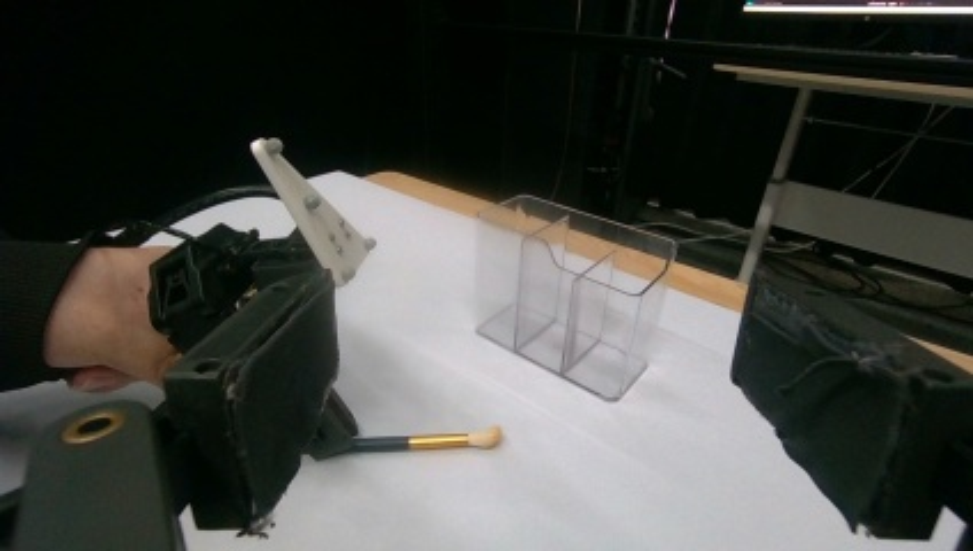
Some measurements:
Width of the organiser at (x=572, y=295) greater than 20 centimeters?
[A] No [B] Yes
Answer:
A
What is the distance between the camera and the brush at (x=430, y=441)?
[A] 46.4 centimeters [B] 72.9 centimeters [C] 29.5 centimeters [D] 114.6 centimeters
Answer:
C
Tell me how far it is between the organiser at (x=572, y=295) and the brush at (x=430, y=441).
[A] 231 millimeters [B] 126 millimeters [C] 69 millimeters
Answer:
B
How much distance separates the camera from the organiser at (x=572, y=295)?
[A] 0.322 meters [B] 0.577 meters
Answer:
A
